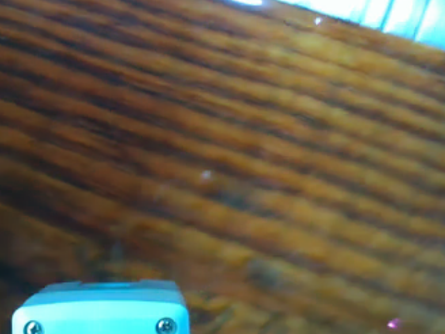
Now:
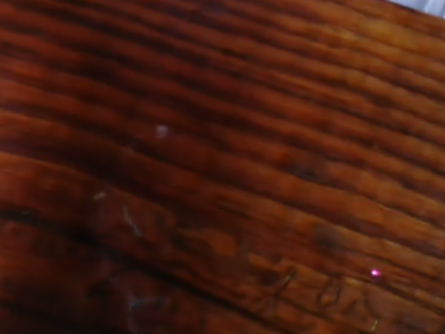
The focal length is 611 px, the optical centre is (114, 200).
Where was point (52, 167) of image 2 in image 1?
out of view
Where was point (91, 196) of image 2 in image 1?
[5, 225]
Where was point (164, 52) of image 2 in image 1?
[80, 70]
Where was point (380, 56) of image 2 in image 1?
[315, 71]
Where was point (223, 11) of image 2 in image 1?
[141, 25]
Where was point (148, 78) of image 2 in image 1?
[63, 98]
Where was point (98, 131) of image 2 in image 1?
[10, 155]
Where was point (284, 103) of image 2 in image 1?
[210, 125]
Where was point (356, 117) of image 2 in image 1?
[290, 139]
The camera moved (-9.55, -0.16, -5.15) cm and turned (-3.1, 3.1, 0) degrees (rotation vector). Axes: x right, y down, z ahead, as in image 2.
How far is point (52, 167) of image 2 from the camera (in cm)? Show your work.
Match in image 1: out of view, so can't triangulate
Depth ~ 54.0 cm
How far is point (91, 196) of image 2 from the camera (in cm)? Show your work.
Match in image 1: (5, 225)
Lens distortion: small
Without the rotation = (5, 225) rotated by (3.1, -3.1, 0) degrees = (-29, 192)
Disparity in x = -29 - 91 = -120 px
Pixels from centre = -29 - 114 = -143 px
Depth = (focal length * move right - pixels from centre * move ahead) / disparity = (611 * (-9.55) - (-143) * (-5.15)) / (-120) = (-5835.05 - 736.45) / (-120) = -6571.5 / (-120) = 54.8 cm
